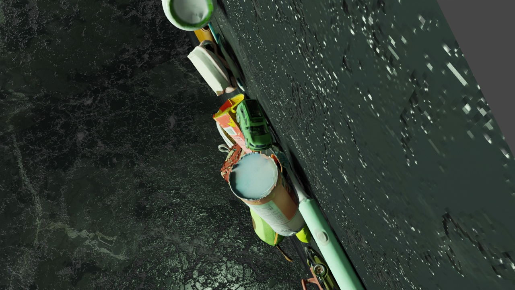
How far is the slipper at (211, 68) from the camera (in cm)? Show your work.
Edge pixels: (197, 45), (231, 91)
True span across the view ≈ 11.0 cm
Span in the image = √((231 - 197)² + (91 - 45)²) = 57 px
Focal length ≈ 370 px
Distance = focal length × true span / span in the image = 370 × 11.0 / 57 = 71.4 cm
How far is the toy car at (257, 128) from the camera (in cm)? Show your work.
Edge pixels: (245, 99), (262, 150)
True span across the view ≈ 8.4 cm
Span in the image = √((262 - 245)² + (150 - 99)²) = 54 px
Distance = focal length × true span / span in the image = 370 × 8.4 / 54 = 57.6 cm
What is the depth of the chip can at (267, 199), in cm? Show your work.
Edge pixels: (243, 155), (290, 236)
True span across the view ≈ 14.4 cm
Span in the image = √((290 - 243)² + (236 - 155)²) = 94 px
Distance = focal length × true span / span in the image = 370 × 14.4 / 94 = 56.7 cm
